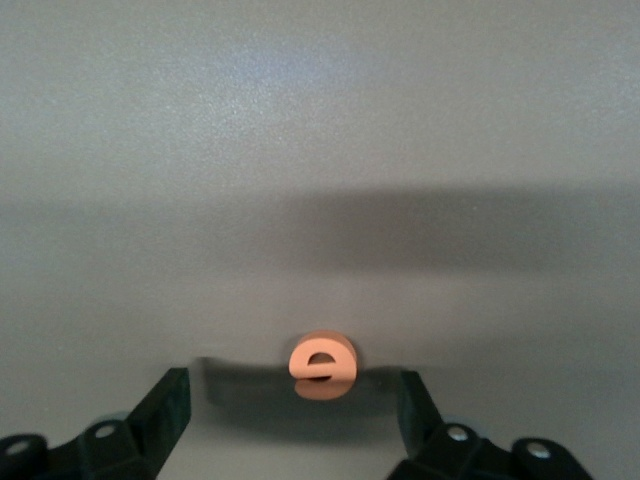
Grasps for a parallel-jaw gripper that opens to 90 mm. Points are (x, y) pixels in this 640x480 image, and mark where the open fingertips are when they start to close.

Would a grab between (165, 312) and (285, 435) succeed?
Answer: No

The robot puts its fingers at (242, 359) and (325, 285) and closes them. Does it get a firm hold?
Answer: No

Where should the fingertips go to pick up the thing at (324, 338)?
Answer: [[264, 348], [383, 373]]

